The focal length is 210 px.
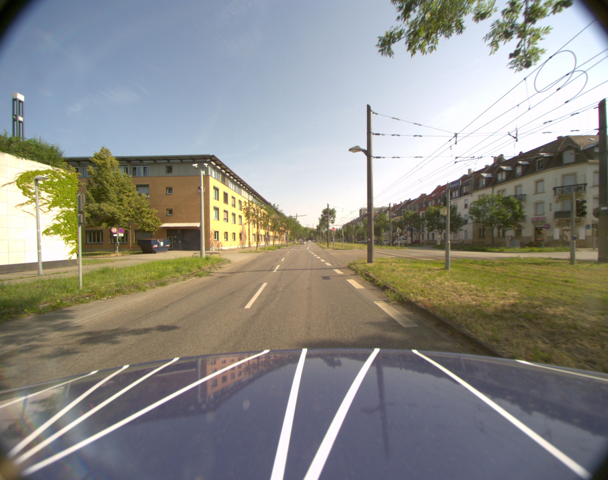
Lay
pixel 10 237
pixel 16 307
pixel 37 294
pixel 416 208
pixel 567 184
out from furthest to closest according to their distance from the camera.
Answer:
pixel 416 208 > pixel 567 184 > pixel 10 237 > pixel 37 294 > pixel 16 307

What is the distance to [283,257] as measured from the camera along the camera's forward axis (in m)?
21.1

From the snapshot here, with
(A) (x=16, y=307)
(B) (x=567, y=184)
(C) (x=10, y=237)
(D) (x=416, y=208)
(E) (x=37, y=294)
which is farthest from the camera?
(D) (x=416, y=208)

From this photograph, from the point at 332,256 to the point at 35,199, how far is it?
21.1 meters

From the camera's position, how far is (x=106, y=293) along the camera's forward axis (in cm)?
655

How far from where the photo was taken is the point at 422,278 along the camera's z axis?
8.09 metres

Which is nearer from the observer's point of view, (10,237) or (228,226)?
(10,237)

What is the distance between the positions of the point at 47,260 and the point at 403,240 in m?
64.5

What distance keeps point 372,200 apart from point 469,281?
559cm

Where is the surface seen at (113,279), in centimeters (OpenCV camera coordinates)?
(-759, 145, 844)

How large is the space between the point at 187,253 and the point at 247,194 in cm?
2556

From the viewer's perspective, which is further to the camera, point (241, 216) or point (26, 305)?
point (241, 216)

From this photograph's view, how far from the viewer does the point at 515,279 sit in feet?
25.7

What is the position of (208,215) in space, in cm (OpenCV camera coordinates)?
(-1406, -399, 3113)

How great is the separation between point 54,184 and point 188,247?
20.4 m

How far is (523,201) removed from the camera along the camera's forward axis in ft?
117

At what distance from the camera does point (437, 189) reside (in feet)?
227

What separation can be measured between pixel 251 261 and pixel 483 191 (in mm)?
49756

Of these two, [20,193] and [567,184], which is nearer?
[20,193]

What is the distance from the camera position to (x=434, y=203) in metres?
62.6

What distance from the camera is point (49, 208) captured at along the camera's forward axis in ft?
39.4

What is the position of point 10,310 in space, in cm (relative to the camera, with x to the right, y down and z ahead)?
(-670, 155, 486)

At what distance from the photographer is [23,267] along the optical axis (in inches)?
430
